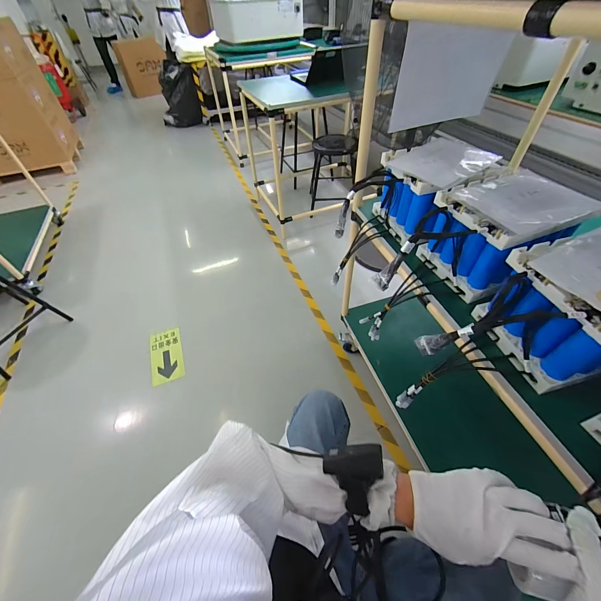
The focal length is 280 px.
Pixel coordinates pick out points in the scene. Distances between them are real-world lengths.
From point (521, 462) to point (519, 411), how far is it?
1.148ft

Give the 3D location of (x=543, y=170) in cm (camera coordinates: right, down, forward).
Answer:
(95.9, -51.6, 111.3)

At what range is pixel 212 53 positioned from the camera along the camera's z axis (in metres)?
2.025

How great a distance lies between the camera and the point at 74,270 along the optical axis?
1816 millimetres

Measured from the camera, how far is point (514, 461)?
2.282 ft

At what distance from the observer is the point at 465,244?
0.561m

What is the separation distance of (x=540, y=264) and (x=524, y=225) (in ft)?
0.310

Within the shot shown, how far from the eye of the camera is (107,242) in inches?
78.68

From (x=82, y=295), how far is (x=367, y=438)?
68.06 inches

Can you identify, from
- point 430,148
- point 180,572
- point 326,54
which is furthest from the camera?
point 326,54

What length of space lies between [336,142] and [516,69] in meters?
0.997

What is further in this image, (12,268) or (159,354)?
(12,268)

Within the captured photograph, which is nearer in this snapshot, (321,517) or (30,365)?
(321,517)

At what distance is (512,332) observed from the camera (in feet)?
1.606

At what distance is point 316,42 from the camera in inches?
85.74

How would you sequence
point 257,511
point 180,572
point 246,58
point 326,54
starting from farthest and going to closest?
point 246,58 > point 326,54 > point 257,511 > point 180,572

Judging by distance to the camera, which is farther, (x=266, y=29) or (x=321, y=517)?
(x=266, y=29)

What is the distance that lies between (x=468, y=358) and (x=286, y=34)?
2.535 meters

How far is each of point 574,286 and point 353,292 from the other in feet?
3.799

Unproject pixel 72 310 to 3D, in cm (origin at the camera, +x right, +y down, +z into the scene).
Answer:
(-126.1, 5.4, 155.7)

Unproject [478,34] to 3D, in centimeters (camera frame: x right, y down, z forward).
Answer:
(39.0, -58.4, 61.8)

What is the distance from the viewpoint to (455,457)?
807 millimetres

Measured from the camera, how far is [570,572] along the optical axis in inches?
10.60
